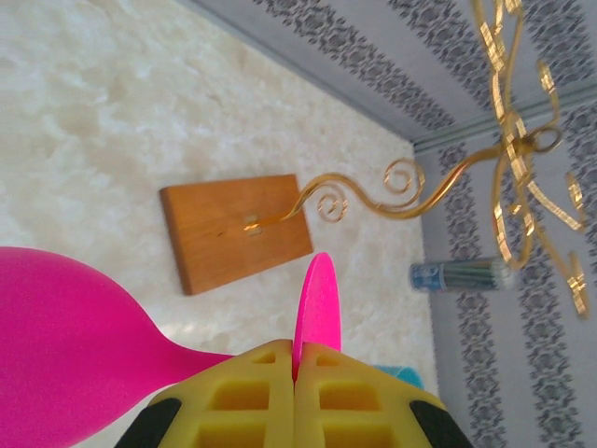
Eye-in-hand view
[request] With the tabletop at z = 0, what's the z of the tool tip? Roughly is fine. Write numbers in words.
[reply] thirty centimetres
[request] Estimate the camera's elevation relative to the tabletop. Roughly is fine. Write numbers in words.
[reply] thirty-seven centimetres
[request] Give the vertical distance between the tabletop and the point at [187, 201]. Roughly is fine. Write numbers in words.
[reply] two centimetres
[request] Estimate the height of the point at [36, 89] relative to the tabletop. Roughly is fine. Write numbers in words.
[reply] zero centimetres
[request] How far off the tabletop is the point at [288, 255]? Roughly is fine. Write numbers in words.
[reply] two centimetres
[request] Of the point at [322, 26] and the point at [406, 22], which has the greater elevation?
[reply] the point at [406, 22]
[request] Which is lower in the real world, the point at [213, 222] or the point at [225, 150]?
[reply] the point at [225, 150]
